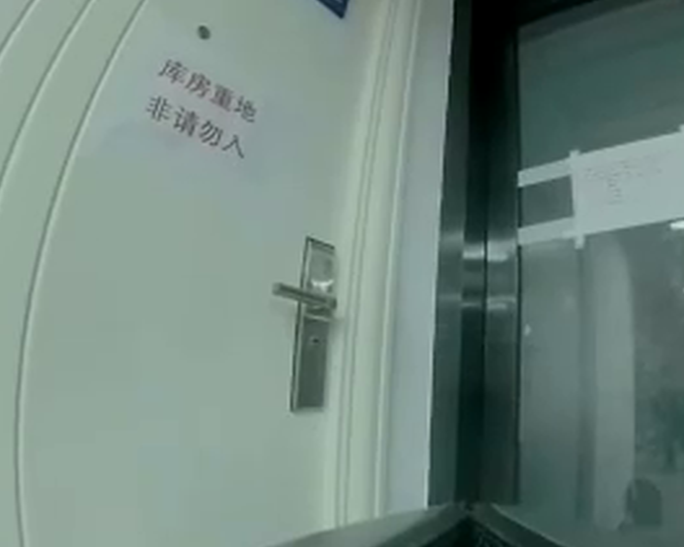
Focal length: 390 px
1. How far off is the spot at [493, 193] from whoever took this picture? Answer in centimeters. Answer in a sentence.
Its depth is about 107 cm.
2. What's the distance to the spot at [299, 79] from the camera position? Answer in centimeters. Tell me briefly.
Maybe 83 cm.
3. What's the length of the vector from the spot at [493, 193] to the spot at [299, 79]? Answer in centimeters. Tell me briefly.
Somewhere around 61 cm.
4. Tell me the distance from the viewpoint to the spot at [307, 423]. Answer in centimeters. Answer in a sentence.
Its depth is about 73 cm.
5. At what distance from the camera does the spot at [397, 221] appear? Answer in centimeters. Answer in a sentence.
Its depth is about 90 cm.
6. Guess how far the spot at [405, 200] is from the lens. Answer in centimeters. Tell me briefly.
About 95 cm from the camera.
